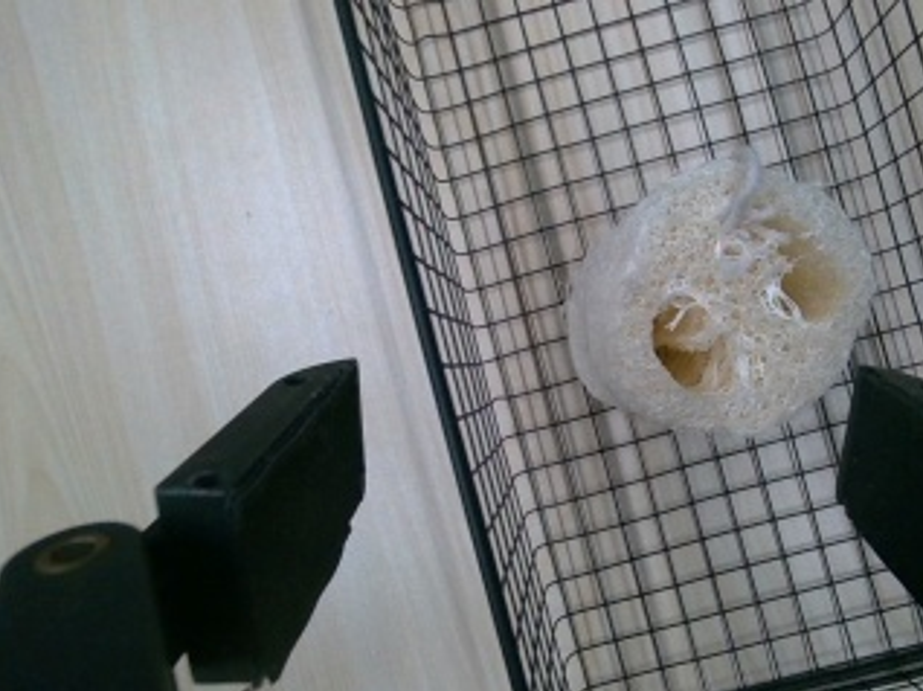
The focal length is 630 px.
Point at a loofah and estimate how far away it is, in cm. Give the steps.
Position in the image: (721, 312)
Edges: (635, 204), (803, 405)
Apparent size = √((803 - 635)² + (405 - 204)²) = 262 px
Actual size ≈ 6.0 cm
Depth = focal length × actual size / apparent size = 630 × 6.0 / 262 = 14.4 cm
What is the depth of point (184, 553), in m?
0.06
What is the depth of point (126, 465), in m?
0.23
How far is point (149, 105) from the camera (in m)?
0.23
